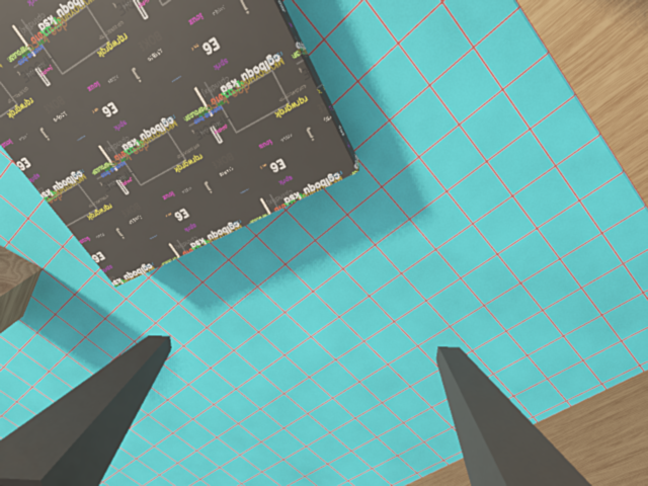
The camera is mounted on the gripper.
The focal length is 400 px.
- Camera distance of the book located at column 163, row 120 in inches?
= 7.7
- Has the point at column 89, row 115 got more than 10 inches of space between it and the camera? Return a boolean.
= false
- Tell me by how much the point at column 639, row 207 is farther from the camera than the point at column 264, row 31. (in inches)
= 1.7
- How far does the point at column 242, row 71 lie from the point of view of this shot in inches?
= 7.2
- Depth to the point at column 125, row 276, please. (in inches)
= 9.3
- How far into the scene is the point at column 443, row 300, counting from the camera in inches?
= 10.0
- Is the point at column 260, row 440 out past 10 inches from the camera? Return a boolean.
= true
